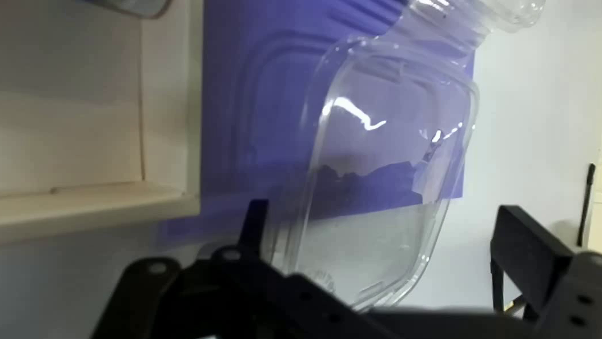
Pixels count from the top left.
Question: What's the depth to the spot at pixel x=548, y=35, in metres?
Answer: 0.484 m.

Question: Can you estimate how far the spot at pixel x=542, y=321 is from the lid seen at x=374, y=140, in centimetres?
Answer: 16.0 cm.

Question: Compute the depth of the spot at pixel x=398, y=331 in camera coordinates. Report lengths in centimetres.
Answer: 8.9 cm.

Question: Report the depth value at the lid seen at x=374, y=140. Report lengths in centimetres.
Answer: 23.7 cm.

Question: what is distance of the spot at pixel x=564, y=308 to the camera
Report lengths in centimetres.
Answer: 8.8 cm.

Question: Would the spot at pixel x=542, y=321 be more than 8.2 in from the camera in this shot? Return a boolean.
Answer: False

